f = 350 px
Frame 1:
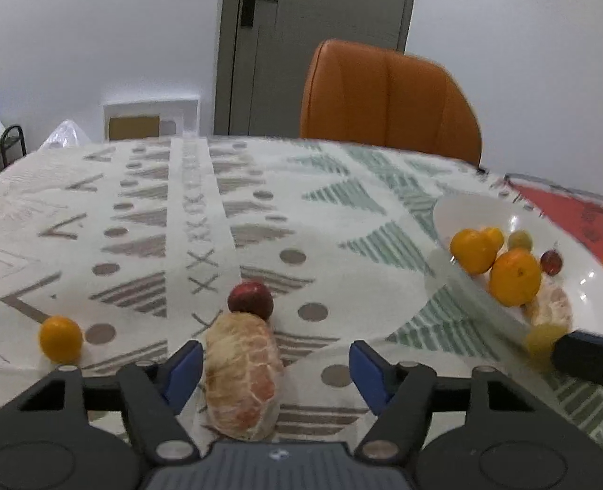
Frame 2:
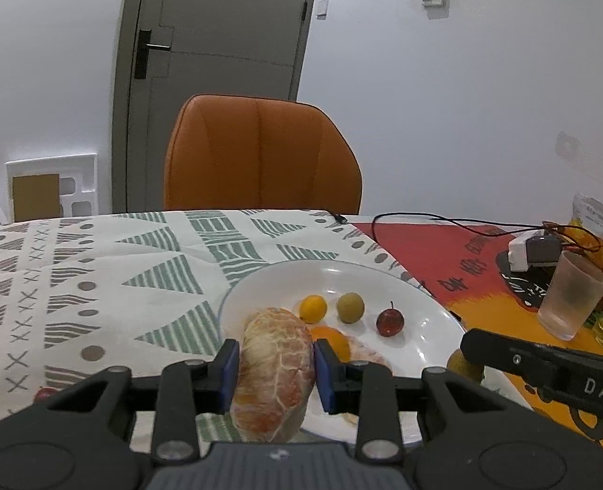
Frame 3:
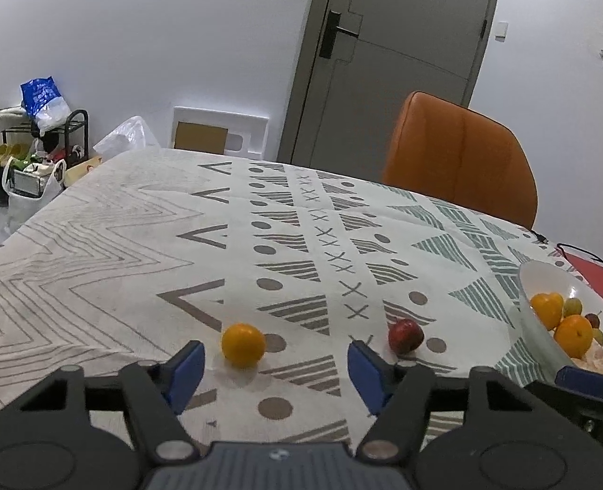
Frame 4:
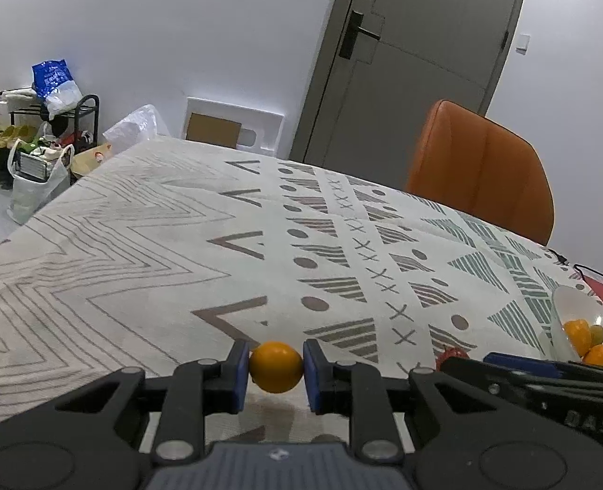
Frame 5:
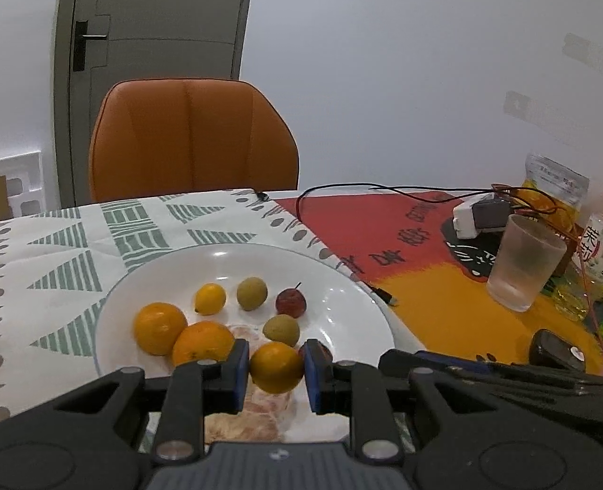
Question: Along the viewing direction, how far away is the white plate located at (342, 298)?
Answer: Approx. 284 millimetres

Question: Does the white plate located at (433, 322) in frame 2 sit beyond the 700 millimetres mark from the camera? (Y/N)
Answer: N

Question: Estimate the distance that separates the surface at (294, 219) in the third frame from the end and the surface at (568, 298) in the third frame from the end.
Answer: Approx. 331 millimetres

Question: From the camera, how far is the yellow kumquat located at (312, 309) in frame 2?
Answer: Approx. 296 millimetres

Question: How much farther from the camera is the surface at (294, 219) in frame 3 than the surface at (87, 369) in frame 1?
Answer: 203 millimetres

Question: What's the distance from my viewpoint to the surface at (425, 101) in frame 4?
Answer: Approx. 1517 millimetres

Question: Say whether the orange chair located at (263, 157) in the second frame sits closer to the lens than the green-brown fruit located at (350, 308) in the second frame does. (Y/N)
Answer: N

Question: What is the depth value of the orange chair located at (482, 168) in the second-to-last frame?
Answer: Approx. 747 millimetres

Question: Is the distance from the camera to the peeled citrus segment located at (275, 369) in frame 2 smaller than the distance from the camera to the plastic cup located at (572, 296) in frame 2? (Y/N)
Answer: Y

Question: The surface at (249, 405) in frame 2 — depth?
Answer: Approx. 116 millimetres

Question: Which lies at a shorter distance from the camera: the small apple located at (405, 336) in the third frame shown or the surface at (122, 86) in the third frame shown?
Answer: The small apple located at (405, 336) in the third frame shown

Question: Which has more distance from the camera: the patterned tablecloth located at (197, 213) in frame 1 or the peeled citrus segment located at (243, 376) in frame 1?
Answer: The patterned tablecloth

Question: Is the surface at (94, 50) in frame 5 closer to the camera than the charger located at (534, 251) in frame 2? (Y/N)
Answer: N

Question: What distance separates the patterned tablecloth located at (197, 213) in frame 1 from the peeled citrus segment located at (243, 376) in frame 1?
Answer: Approx. 161 millimetres

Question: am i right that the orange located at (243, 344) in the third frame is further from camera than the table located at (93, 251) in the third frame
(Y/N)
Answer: N

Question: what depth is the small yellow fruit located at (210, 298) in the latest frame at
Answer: Approx. 265 millimetres

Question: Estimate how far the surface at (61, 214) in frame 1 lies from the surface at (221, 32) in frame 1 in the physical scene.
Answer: Approx. 1401 millimetres

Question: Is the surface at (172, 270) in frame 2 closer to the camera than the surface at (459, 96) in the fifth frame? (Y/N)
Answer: Y

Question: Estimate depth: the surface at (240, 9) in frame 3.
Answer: Approx. 1292 millimetres

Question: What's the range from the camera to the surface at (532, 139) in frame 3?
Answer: Approx. 1121 millimetres

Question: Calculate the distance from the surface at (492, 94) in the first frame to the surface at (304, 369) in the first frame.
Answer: Approx. 1243 millimetres

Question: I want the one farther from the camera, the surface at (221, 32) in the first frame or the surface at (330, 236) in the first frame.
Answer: The surface at (221, 32) in the first frame

